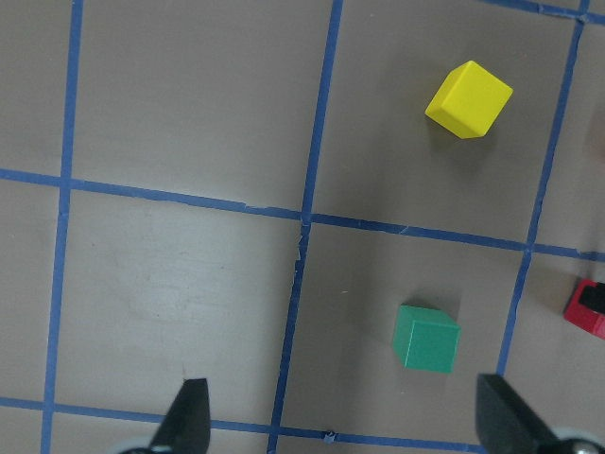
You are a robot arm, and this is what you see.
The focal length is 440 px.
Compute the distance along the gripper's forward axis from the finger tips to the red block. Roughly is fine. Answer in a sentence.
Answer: The red block is 29 cm ahead.
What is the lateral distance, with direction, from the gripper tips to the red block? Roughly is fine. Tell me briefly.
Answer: Close to 28 cm right.
